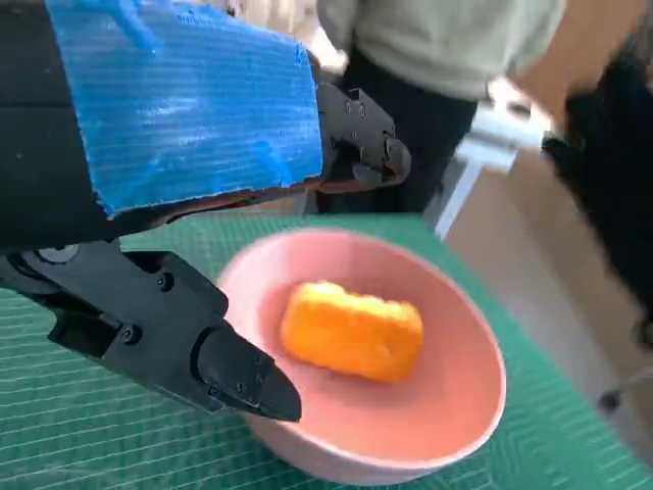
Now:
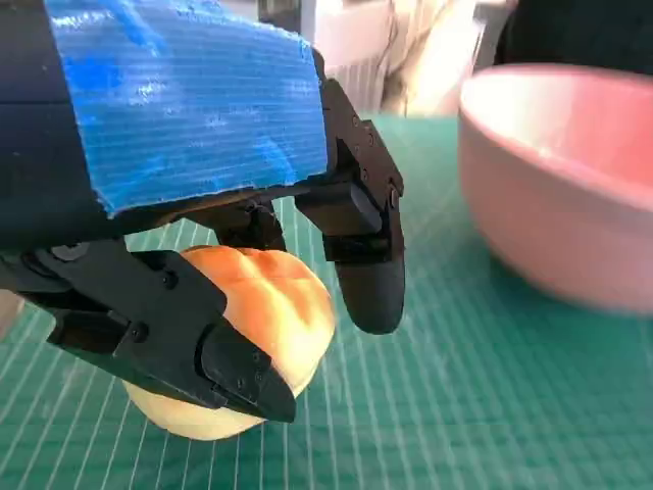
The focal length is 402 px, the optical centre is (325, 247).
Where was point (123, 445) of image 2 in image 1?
out of view
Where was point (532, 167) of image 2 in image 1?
hidden
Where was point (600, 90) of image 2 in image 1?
[358, 245]
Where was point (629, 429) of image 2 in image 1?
out of view
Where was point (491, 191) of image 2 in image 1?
hidden
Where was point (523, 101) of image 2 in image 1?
[296, 259]
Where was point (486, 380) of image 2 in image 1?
out of view
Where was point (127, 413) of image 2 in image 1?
out of view
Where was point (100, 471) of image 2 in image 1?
out of view
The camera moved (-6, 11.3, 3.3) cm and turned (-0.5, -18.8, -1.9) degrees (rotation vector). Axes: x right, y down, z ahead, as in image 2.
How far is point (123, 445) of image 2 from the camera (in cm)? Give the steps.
Same point in image 1: out of view, so can't triangulate
Depth by eye ~ 15.9 cm
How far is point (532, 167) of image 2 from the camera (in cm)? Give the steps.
Same point in image 1: hidden, so can't triangulate
Depth by eye ~ 17.4 cm
